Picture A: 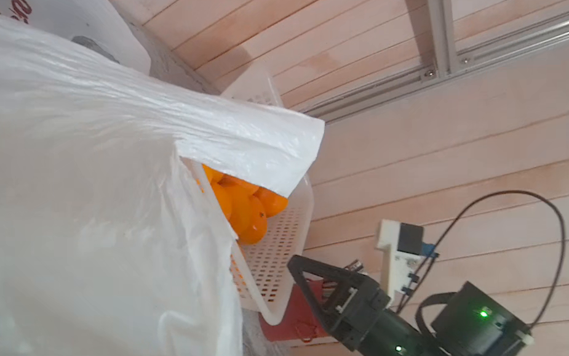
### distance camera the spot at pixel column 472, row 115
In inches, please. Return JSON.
{"value_in": 32.7}

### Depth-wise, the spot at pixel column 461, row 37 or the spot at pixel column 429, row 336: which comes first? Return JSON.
{"value": "spot at pixel column 429, row 336"}

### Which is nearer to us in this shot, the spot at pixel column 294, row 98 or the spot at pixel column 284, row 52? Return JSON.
{"value": "spot at pixel column 284, row 52"}

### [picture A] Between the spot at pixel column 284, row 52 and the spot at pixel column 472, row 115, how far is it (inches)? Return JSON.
{"value_in": 14.3}

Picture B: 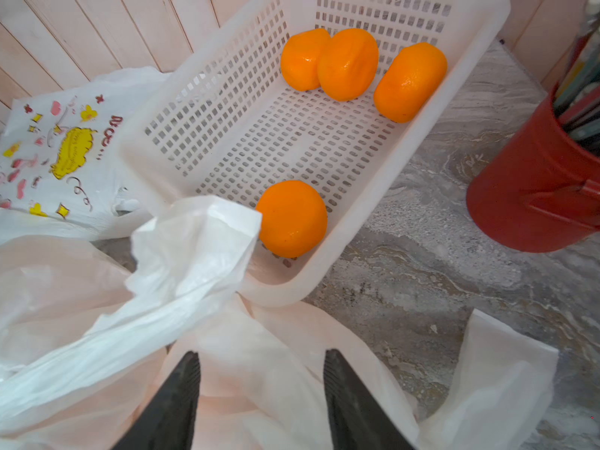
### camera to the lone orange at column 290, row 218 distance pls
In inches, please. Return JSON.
{"value_in": 9.4}

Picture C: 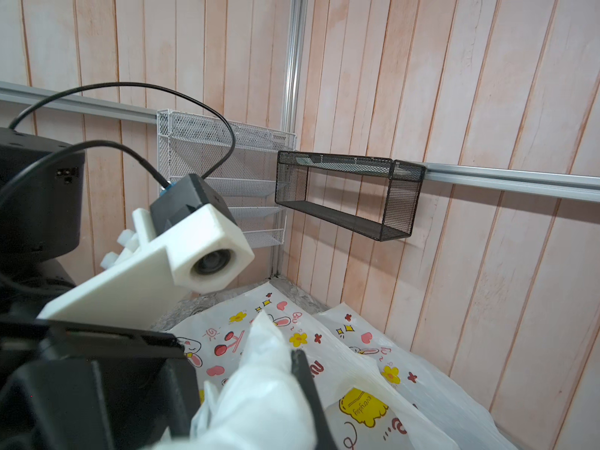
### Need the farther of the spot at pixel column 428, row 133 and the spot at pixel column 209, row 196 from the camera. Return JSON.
{"value": "spot at pixel column 428, row 133"}

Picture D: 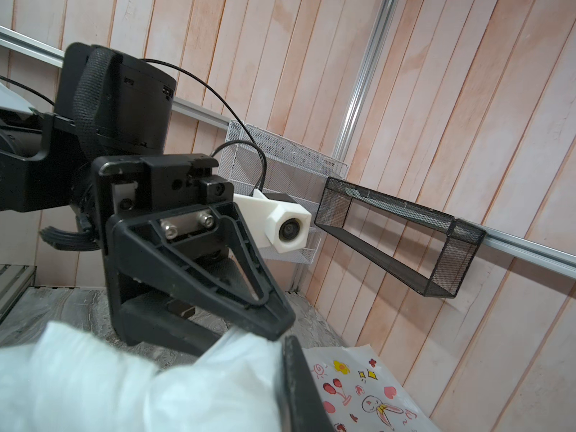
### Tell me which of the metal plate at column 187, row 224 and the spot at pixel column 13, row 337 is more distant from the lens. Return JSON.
{"value": "spot at pixel column 13, row 337"}

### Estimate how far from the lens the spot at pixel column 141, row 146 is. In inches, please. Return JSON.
{"value_in": 6.5}

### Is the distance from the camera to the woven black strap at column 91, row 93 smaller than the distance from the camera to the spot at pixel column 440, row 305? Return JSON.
{"value": true}

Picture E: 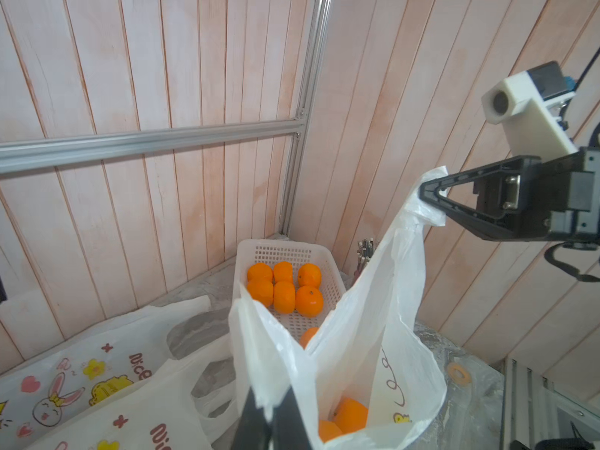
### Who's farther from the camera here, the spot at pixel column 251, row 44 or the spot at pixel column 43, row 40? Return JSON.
{"value": "spot at pixel column 251, row 44"}

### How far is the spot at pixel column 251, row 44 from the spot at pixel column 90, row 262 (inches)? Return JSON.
{"value_in": 21.8}

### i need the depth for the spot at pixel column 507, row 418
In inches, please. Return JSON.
{"value_in": 21.8}

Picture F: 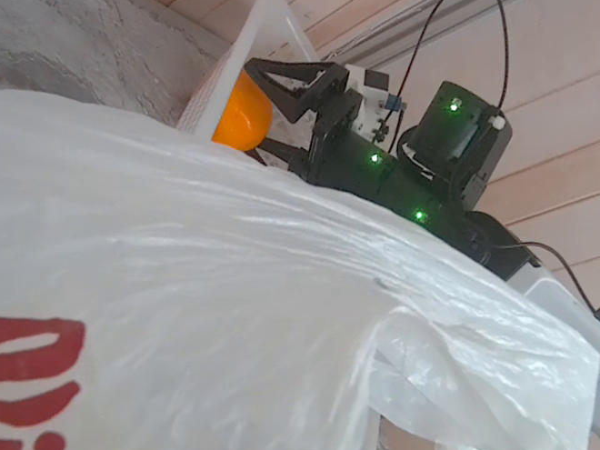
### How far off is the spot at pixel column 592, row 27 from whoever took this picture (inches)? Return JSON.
{"value_in": 29.1}

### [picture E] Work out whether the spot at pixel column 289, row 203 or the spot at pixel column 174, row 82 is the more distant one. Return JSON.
{"value": "spot at pixel column 289, row 203"}

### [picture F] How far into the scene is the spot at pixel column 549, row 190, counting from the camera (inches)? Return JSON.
{"value_in": 29.5}

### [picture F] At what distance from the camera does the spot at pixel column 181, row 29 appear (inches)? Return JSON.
{"value_in": 24.7}

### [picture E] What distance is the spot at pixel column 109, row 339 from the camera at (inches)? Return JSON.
{"value_in": 18.3}

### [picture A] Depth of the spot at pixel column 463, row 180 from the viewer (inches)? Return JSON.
{"value_in": 31.8}

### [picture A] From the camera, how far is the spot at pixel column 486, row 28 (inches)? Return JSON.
{"value_in": 31.4}

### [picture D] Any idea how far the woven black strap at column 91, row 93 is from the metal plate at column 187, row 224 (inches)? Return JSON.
{"value_in": 4.0}

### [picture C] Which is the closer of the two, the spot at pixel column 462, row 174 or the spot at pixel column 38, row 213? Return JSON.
{"value": "spot at pixel column 38, row 213"}

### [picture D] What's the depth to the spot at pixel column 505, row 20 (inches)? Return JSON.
{"value_in": 20.4}

